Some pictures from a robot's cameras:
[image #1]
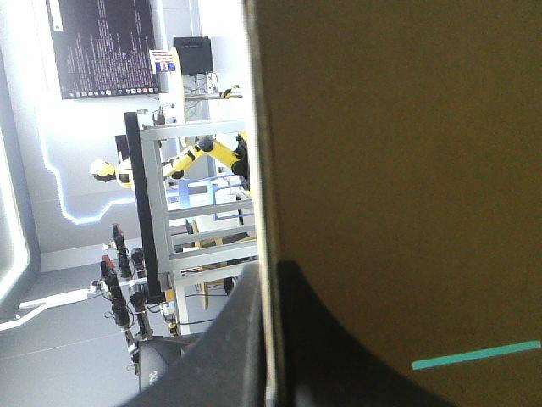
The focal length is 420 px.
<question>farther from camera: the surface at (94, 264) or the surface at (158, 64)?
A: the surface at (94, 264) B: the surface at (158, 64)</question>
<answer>A</answer>
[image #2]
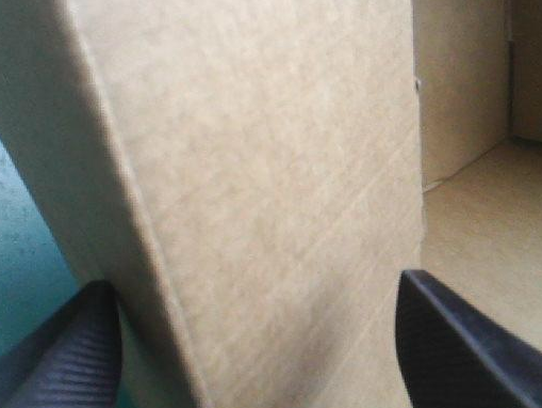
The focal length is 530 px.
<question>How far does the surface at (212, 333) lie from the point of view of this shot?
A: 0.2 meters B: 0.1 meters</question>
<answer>B</answer>
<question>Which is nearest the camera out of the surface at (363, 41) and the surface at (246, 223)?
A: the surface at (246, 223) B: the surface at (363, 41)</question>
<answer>A</answer>
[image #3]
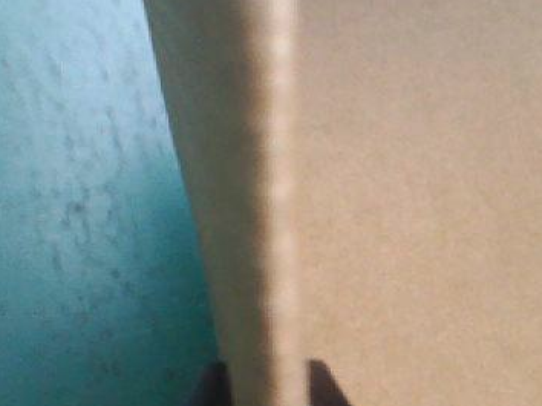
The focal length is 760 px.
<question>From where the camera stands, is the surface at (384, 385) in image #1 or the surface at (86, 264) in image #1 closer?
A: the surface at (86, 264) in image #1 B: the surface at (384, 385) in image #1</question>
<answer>B</answer>
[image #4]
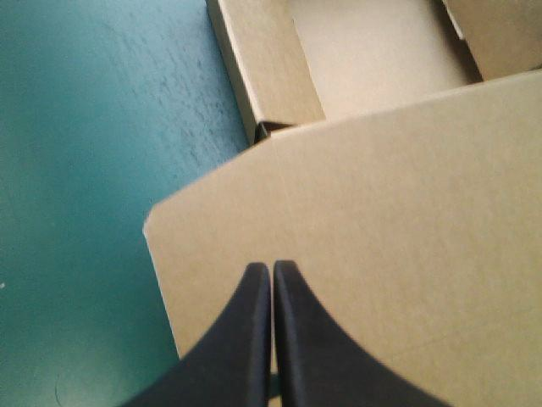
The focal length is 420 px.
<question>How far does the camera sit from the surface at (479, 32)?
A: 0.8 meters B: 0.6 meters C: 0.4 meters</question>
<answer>C</answer>
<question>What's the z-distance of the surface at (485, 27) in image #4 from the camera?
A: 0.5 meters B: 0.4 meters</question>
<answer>B</answer>
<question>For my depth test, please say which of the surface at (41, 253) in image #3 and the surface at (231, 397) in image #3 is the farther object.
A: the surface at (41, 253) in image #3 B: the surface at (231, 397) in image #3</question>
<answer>A</answer>
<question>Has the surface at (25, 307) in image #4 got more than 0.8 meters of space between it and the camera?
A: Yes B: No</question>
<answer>B</answer>
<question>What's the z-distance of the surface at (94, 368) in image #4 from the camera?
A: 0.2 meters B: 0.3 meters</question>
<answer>B</answer>
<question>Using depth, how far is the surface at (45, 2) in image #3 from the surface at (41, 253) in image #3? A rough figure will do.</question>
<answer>0.1 meters</answer>
